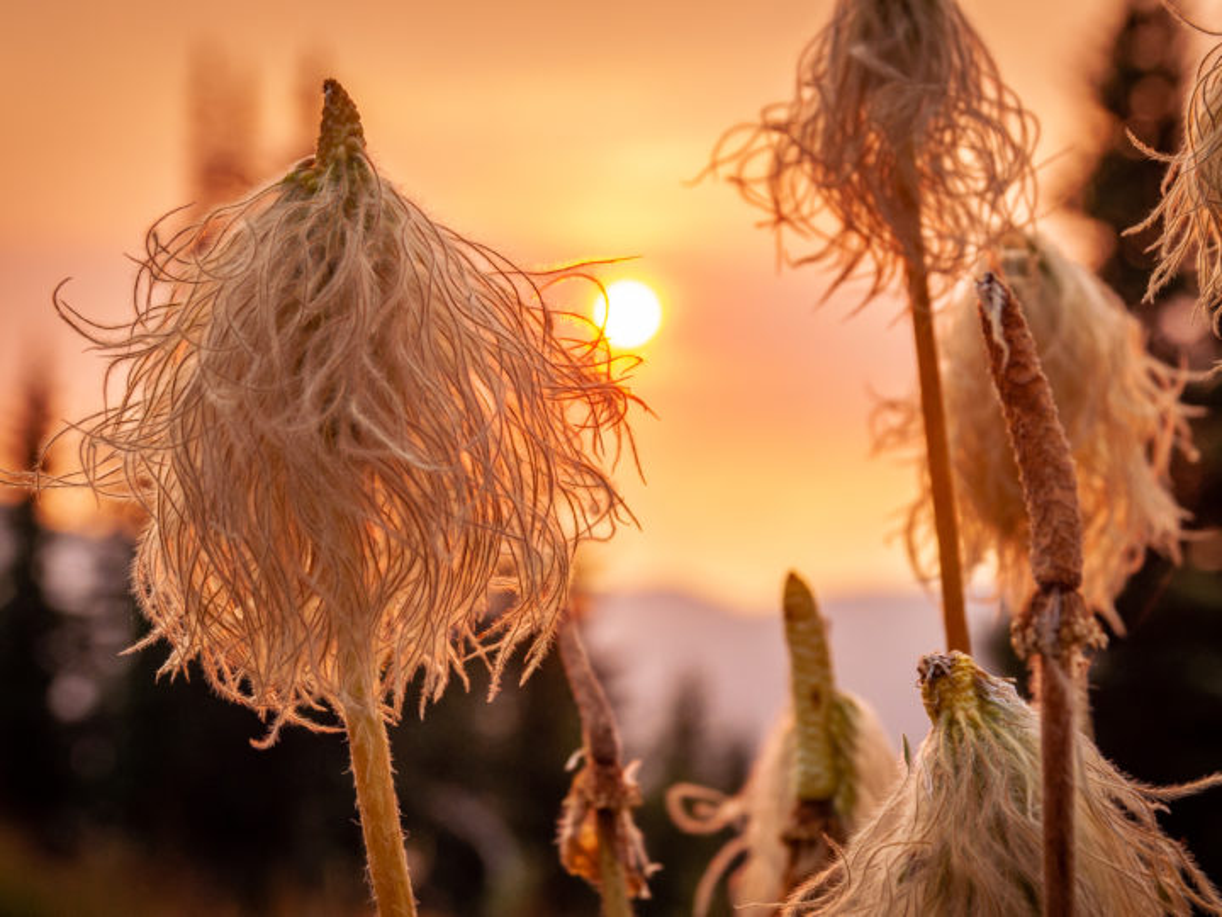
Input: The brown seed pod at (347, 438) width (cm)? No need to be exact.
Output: 6 centimeters
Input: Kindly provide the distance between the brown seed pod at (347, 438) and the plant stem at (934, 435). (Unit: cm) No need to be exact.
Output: 7 centimeters
